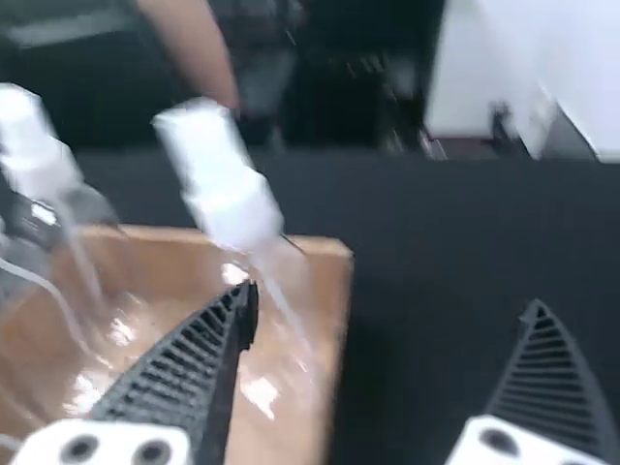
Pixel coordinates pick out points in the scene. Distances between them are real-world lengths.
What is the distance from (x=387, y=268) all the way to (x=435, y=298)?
0.036 meters

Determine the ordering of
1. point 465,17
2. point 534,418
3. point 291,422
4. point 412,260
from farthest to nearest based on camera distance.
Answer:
point 465,17 > point 412,260 > point 291,422 > point 534,418

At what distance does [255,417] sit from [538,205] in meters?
0.237

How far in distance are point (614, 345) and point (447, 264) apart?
0.094 m

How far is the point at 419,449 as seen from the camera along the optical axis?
197mm

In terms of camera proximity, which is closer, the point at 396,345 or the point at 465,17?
the point at 396,345

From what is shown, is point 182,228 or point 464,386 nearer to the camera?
point 464,386

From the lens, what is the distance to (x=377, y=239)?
0.300 m

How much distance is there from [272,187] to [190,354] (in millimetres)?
267

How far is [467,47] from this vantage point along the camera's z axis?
5.471 ft

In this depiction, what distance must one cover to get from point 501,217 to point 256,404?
20.5 centimetres

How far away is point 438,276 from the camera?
10.66 inches

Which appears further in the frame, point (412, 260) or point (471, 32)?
point (471, 32)

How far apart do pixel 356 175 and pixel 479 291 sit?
14.2cm

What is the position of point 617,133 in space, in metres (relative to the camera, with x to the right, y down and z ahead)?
(0.721, -0.218, 1.008)

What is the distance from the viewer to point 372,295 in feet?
0.865

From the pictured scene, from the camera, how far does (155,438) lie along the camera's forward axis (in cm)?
7.6

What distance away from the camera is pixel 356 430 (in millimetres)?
205

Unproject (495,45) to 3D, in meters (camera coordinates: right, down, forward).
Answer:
(0.692, -0.659, 1.589)

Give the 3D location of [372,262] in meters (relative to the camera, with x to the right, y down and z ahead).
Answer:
(0.045, 0.022, 0.285)

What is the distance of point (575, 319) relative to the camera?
0.240 meters

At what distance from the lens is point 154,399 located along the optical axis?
8.7 centimetres

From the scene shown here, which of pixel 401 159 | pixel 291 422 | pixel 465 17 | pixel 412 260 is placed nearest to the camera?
pixel 291 422
